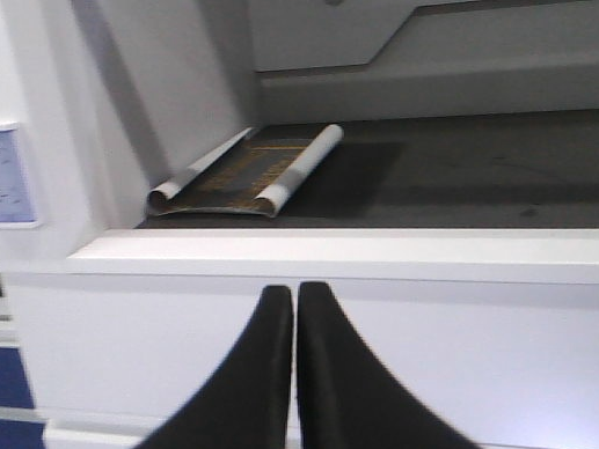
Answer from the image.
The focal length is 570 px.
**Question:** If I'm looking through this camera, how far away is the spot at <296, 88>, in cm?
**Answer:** 130.6

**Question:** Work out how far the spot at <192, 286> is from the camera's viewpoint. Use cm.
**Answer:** 62.0

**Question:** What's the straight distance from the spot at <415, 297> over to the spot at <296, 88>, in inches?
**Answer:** 33.2

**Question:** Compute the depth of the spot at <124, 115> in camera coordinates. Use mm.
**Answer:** 698

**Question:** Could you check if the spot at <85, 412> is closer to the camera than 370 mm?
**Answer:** No.

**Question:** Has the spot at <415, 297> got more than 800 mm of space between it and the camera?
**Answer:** No.

